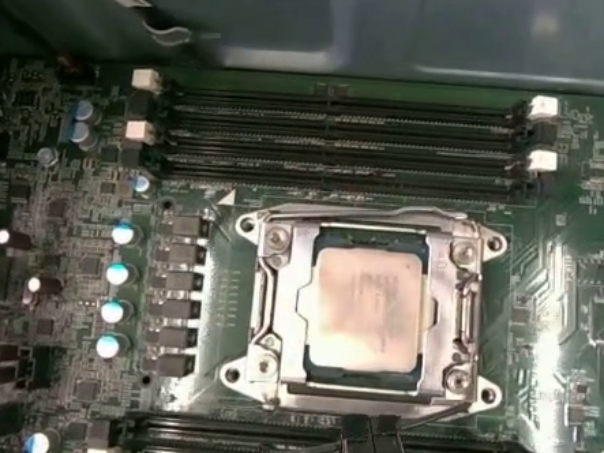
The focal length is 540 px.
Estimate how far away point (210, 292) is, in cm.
20.3
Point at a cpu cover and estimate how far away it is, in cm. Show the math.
Position in the image: (289, 295)
Edge pixels: (253, 309), (480, 315)
Apparent span = sqrt((480 - 253)^2 + (315 - 309)^2) = 227 px
Real span: about 8.3 cm
Distance from the camera = focal length * real span / apparent span = 540 * 8.3 / 227 = 19.7 cm
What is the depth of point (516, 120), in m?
0.205
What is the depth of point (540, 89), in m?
0.214
